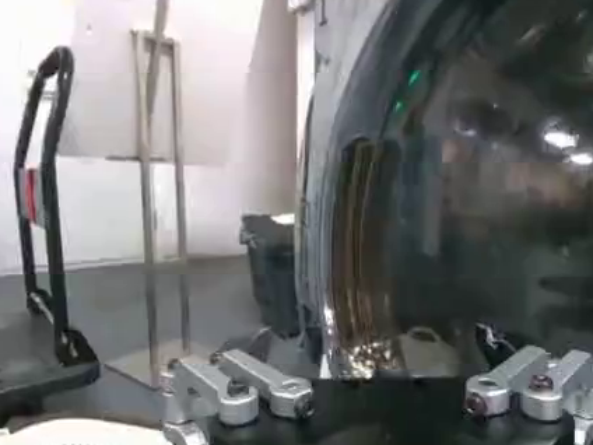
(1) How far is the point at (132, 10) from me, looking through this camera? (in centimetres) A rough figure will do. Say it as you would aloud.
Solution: one hundred thirty-five centimetres
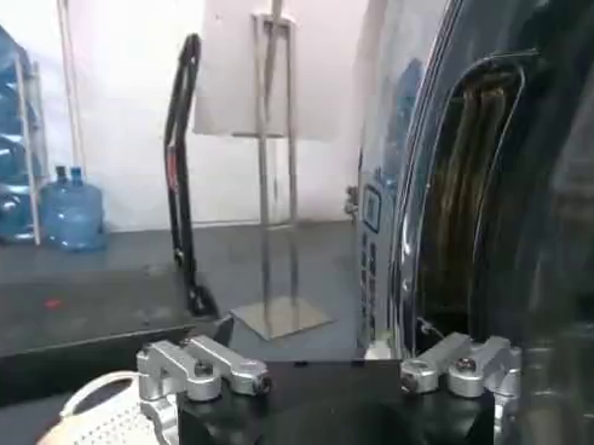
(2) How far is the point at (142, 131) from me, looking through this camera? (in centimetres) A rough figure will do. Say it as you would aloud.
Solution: two hundred eighty-eight centimetres
